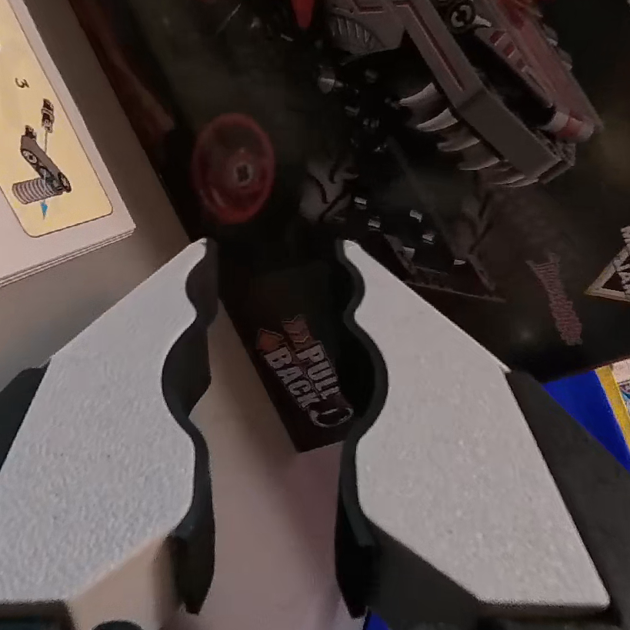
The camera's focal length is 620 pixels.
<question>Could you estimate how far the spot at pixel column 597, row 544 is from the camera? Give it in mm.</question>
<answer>71 millimetres</answer>
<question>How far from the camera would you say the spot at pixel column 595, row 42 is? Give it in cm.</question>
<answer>16.2 centimetres</answer>
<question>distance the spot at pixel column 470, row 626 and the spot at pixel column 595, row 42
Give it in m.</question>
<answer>0.151 metres</answer>
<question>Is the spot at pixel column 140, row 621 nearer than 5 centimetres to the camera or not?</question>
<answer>No</answer>
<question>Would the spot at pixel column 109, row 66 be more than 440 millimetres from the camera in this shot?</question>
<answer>No</answer>
